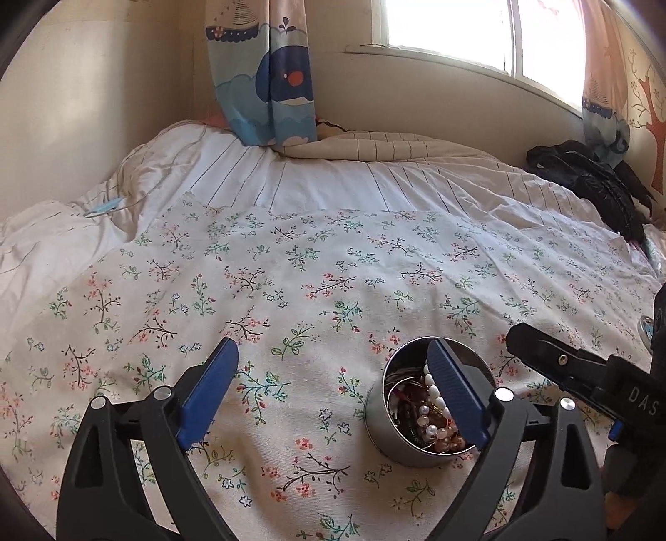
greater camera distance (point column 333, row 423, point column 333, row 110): Point column 333, row 110.
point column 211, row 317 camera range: 11 inches.
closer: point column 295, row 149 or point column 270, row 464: Point column 270, row 464.
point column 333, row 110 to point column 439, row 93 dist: 17 inches.
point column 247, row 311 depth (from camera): 10 inches.
